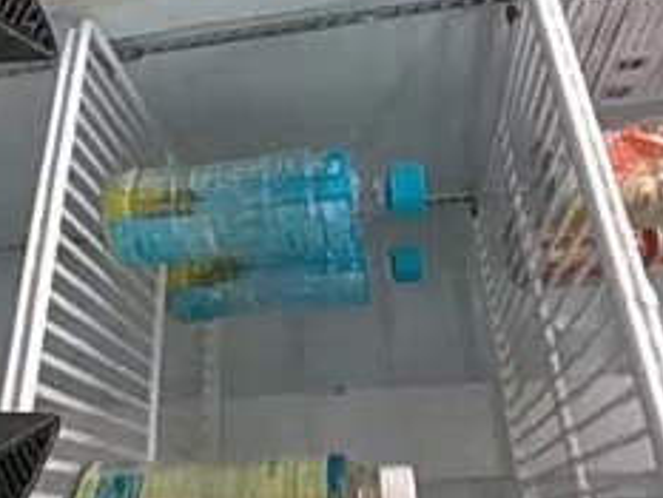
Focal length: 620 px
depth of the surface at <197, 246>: 396 mm
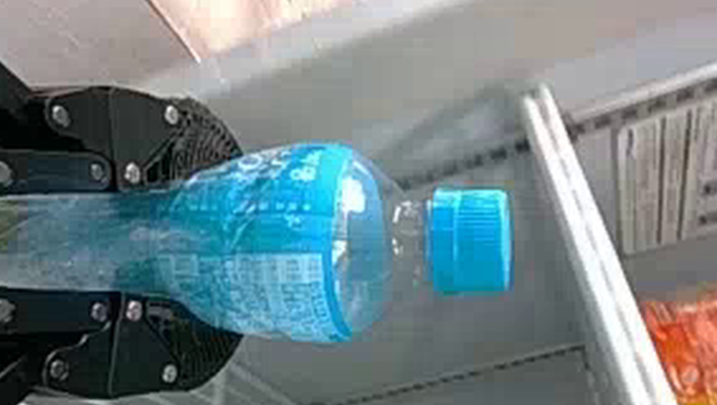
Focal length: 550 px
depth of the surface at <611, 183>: 321 mm
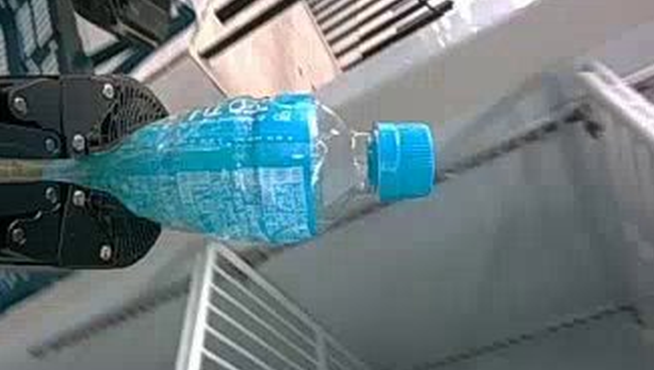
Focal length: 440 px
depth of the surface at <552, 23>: 260 mm
